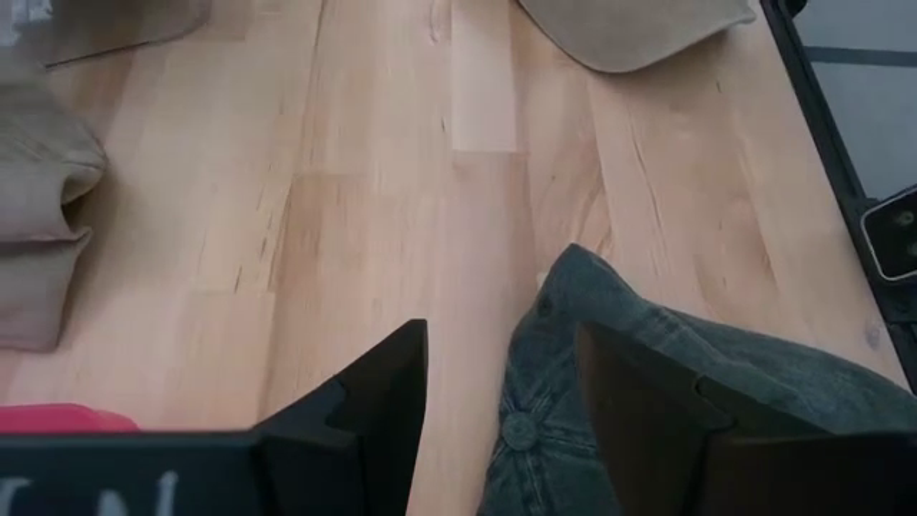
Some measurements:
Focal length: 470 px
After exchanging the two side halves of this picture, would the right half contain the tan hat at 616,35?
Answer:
no
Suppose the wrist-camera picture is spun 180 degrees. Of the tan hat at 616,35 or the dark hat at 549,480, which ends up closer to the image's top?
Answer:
the dark hat
